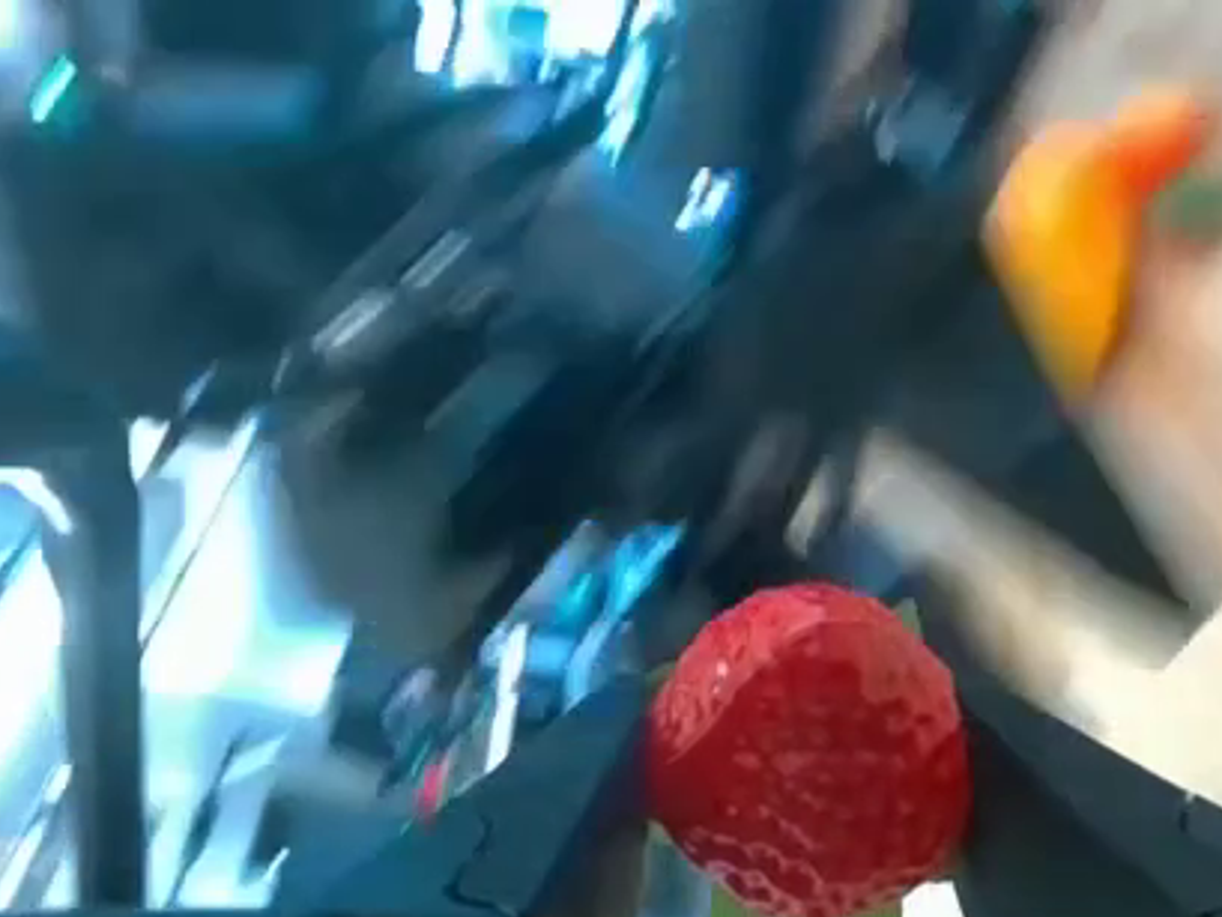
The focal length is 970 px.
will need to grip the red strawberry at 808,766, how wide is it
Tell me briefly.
Side to side, the width of the red strawberry at 808,766 is about 1.2 inches.

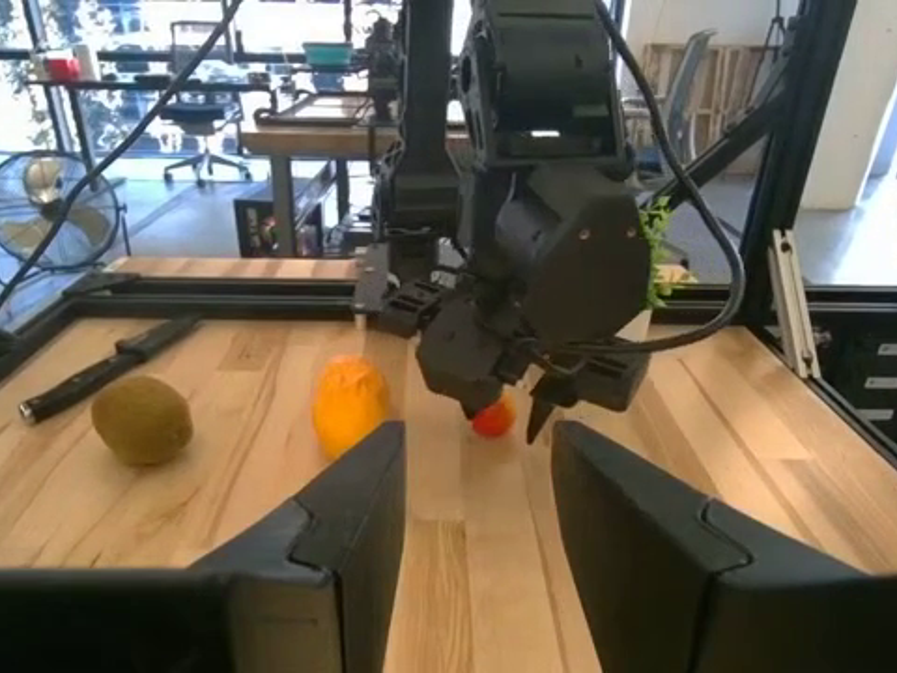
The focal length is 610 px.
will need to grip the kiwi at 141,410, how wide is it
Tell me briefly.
Side to side, the width of the kiwi at 141,410 is about 2.6 inches.

